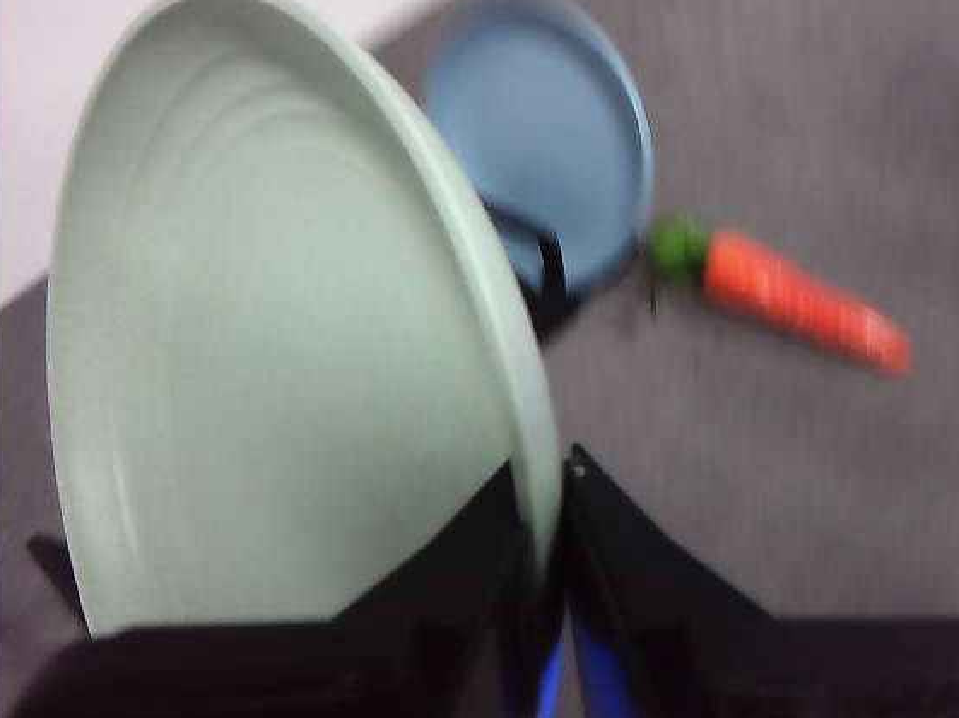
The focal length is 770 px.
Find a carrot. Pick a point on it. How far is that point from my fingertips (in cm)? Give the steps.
Where the fingertips would meet: pixel (548, 472), depth ~ 13.3 cm
Carrot: pixel (747, 279), depth ~ 51.3 cm
Forward = object depth - fingertip depth = 51.3 - 13.3 = 38.0 cm
Right of the fingertips ~ 13.1 cm
Down from the fingertips ~ -5.1 cm
Distance = sqrt(forward**2 + right**2 + down**2) = sqrt(38.0**2 + 13.1**2 + (-5.1)**2) = 40.5 cm
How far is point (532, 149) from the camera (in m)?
0.539
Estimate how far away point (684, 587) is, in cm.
8.6
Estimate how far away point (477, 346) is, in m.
0.145
